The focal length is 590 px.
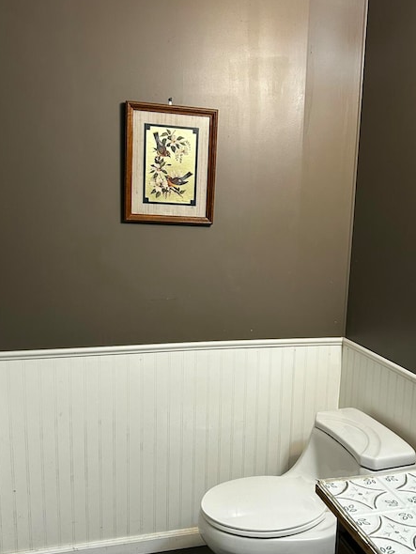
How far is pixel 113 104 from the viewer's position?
224 cm

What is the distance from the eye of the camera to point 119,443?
7.85 ft

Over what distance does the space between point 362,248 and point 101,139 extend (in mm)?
1128

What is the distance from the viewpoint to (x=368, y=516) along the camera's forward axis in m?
1.23

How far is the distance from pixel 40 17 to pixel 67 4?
0.10 metres

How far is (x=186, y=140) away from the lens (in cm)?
231

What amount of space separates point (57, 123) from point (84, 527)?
1598 mm

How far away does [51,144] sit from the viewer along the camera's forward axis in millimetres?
2200

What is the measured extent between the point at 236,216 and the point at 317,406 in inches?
36.7

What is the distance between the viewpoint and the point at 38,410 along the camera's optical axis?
2298 millimetres

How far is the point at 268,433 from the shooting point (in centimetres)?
256

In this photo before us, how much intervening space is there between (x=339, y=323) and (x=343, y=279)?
20cm

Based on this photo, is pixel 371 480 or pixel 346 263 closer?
pixel 371 480

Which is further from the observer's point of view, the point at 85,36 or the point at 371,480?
the point at 85,36

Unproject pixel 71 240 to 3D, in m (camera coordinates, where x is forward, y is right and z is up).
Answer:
(2.26, -0.51, 0.13)

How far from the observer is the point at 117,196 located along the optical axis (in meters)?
2.28

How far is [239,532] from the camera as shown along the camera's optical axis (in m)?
1.84

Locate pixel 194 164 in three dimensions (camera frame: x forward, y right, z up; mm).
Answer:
(2331, -50, 434)

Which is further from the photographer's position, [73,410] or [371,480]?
[73,410]

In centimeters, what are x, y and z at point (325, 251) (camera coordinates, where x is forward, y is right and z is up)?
(252, 51, 11)

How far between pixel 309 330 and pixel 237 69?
1115 millimetres
